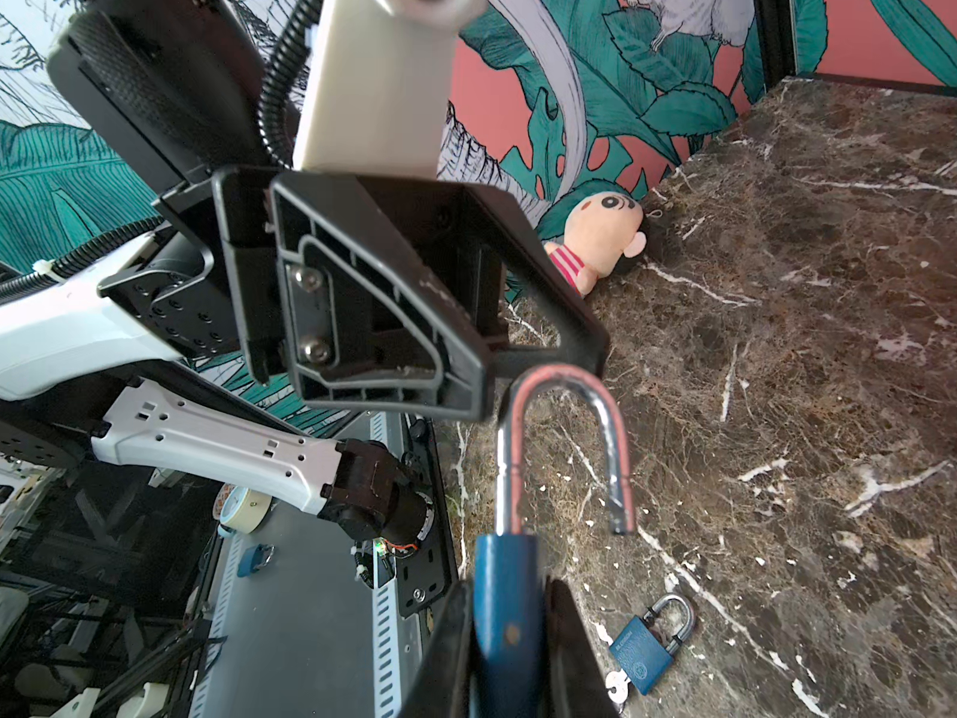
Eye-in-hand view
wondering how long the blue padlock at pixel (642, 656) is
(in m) about 0.071 meters
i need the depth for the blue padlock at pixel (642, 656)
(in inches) about 12.2 inches
